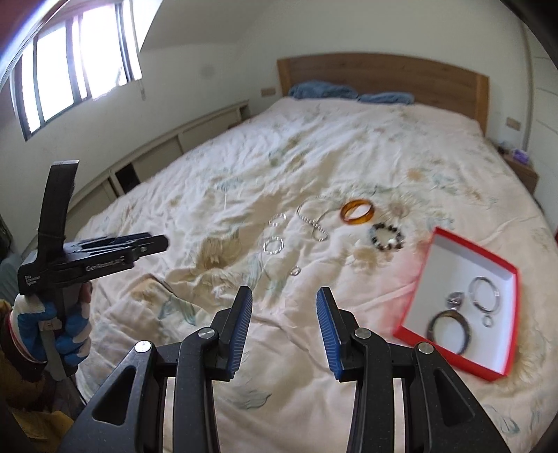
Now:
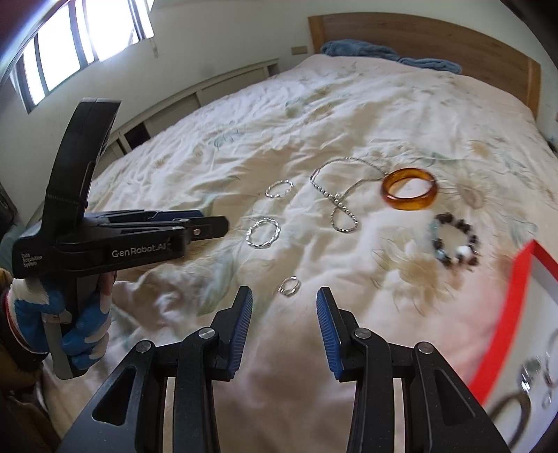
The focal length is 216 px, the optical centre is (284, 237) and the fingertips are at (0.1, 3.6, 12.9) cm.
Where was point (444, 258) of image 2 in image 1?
[379, 247]
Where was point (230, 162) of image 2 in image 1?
[240, 203]
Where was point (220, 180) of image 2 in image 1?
[240, 215]
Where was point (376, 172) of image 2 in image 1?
[336, 204]
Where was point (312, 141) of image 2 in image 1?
[294, 187]
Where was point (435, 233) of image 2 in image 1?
[372, 234]
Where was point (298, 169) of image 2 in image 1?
[287, 207]
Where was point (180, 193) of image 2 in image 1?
[209, 225]
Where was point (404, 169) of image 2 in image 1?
[354, 201]
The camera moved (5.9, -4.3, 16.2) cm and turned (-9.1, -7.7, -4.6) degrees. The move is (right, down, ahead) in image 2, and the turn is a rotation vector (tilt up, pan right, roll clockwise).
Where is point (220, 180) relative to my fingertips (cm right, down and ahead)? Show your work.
Match in image 1: (240, 215)
Lens distortion: small
With the camera's turn undone = (240, 215) rotated by (9.1, 7.7, 4.6) degrees = (272, 178)
Parallax in x = 272 − 220 = 52 px
Pixels from centre = 272 − 284 = -12 px
Depth = (focal length × move right − pixels from centre × move ahead) / parallax = (216 × 5.9 − (-12) × 16.2) / 52 = (1274.4 − (-194.4)) / 52 = 1468.8 / 52 = 28.2 cm
Right of the camera ≈ -8.7 cm
Down from the camera ≈ -7.9 cm
From the fingertips = (right, down, depth) − fingertips = (-8.7, -7.9, 28.2) − (0.1, 3.6, 12.9) = (-8.8, -11.5, 15.3) cm
Between the fingers? no
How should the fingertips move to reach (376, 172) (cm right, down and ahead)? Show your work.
Match in image 1: (336, 204)
Lens distortion: too large to triangulate
Depth by eye ≈ 26.7 cm
Right of the camera ≈ 12.6 cm
Down from the camera ≈ -8.9 cm
From the fingertips = (right, down, depth) − fingertips = (12.6, -8.9, 26.7) − (0.1, 3.6, 12.9) = (12.5, -12.5, 13.8) cm
Between the fingers? no
